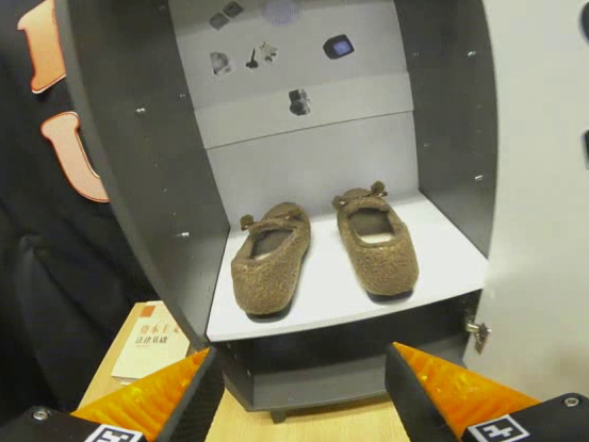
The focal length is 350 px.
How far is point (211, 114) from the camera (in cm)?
49.1
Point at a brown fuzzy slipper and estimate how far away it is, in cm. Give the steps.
Pixel: (375, 234)
Edge pixels: (348, 253), (407, 229)
Size in pixels = sqrt((407 - 348)^2 + (253 - 229)^2) = 64 px
Real size ≈ 7.0 cm
Distance = focal length * real size / size in pixels = 350 * 7.0 / 64 = 38.3 cm
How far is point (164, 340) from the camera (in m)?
0.588
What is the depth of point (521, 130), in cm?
23.9
